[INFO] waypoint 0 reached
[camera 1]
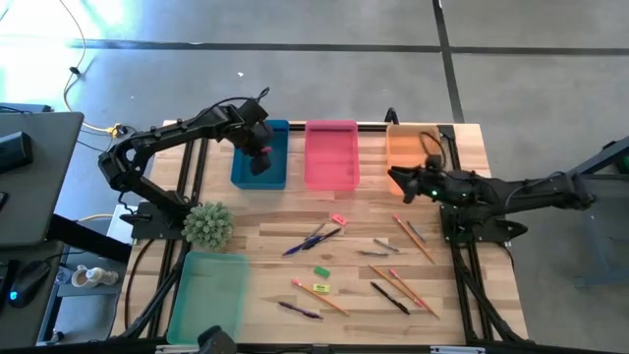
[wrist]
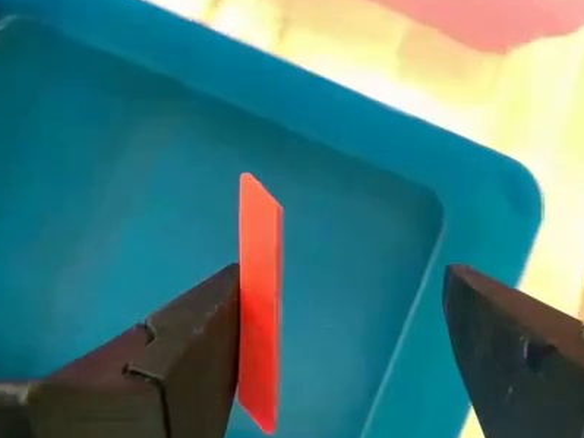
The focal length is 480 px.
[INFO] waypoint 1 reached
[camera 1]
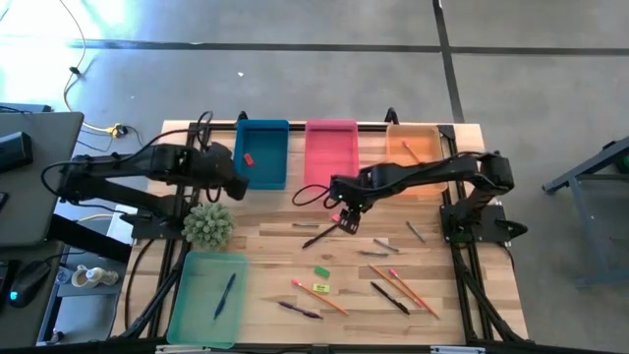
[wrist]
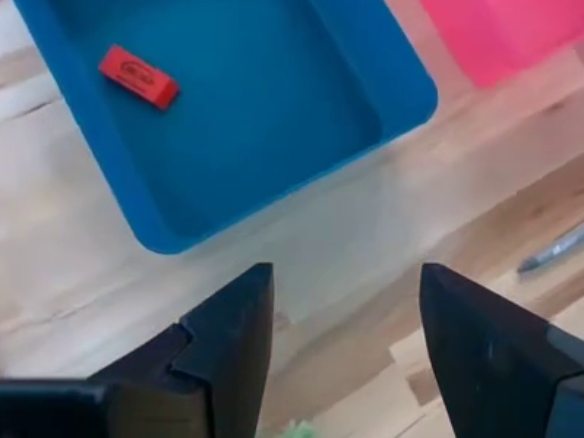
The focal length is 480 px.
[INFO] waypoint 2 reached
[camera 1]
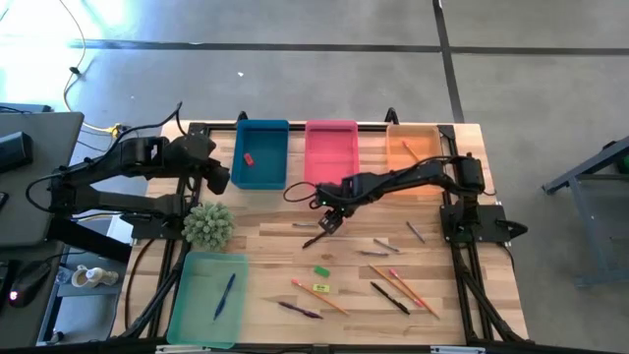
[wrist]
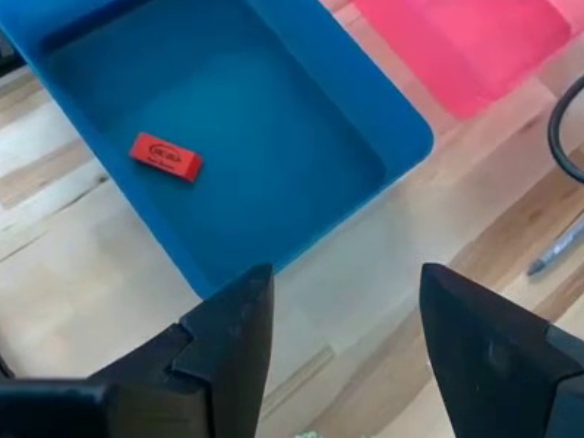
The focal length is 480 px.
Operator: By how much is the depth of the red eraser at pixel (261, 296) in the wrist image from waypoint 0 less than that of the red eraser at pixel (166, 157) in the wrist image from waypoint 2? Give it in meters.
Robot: 0.252 metres
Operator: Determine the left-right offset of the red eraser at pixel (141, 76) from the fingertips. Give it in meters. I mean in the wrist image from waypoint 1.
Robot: 0.122 metres left
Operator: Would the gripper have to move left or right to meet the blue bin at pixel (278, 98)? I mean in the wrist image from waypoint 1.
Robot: Left
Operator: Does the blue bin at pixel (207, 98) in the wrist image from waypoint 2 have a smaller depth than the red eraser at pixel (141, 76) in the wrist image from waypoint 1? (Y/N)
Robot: N
